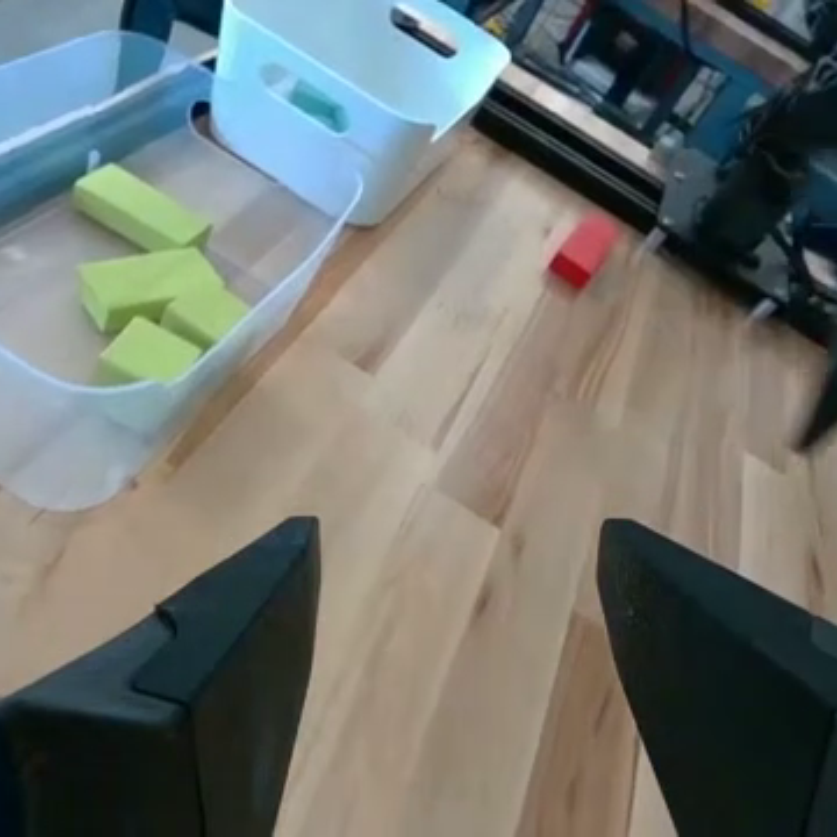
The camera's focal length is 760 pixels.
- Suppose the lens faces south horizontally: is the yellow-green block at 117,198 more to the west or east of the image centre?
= east
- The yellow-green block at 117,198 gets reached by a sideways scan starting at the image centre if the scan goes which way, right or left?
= left
